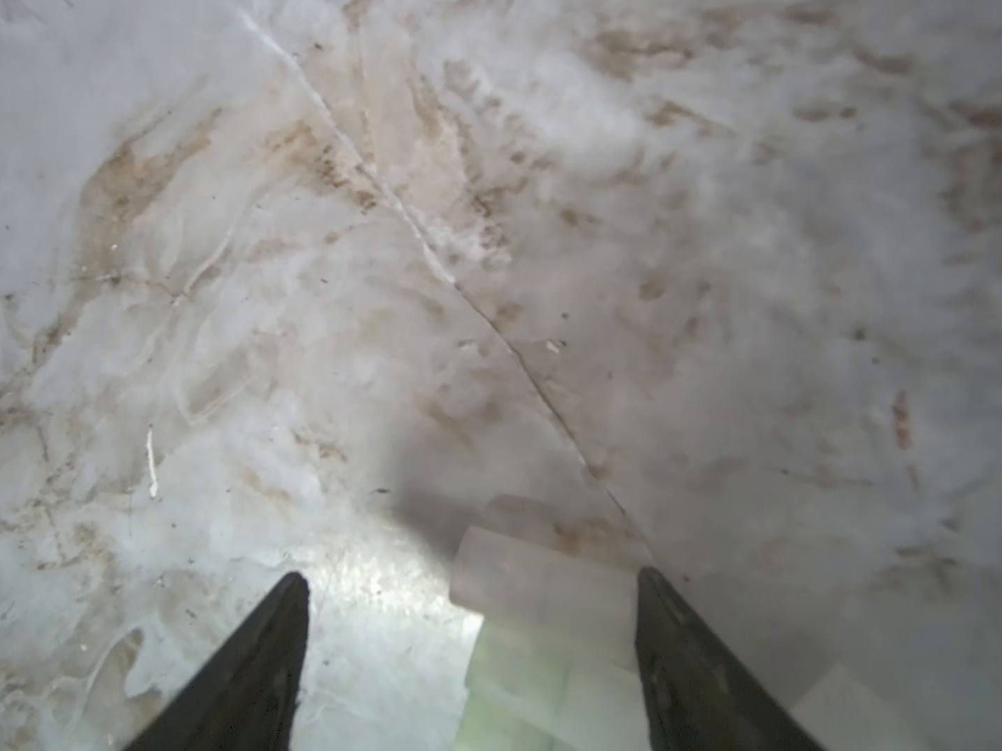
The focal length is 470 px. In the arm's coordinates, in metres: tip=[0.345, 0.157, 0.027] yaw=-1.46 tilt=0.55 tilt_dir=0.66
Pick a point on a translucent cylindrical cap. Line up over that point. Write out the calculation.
Translucent cylindrical cap: at (543, 588)
Spot straight below the gripper: (490, 569)
Offset right in the image ≈ 0.012 m
Offset up in the image ≈ -0.002 m
Image right, in the arm's axes = (cos(yaw), sin(yaw)) = (cos(-1.46), sin(-1.46)) = (0.111, -0.994)
Image up, in the arm's axes = (-sin(yaw), cos(yaw)) = (0.994, 0.111)
Move = offset right × image right + offset up × image up = 0.012 × (0.111, -0.994) + (-0.002) × (0.994, 0.111) = (-0.001, -0.012) m
New position = tip + move = (0.345, 0.157) + (-0.001, -0.012) = (0.344, 0.145) m
Distance to move = √((-0.001)² + (-0.012)²) = 0.012 m
Lined up to begin with (within 0.02 m)? 0.012 < 0.02, so yes
